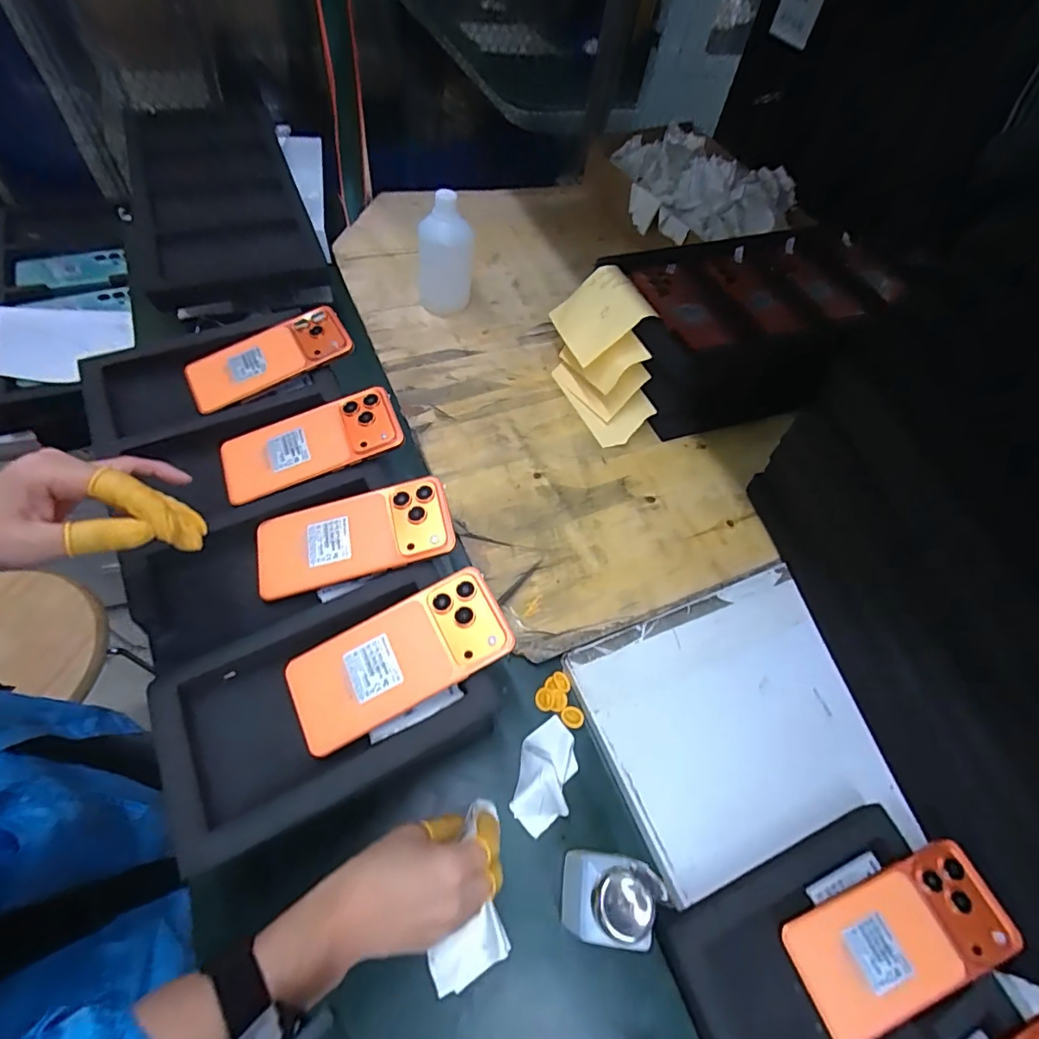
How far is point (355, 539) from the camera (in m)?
0.43
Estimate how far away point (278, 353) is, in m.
0.54
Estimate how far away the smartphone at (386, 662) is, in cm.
38.5
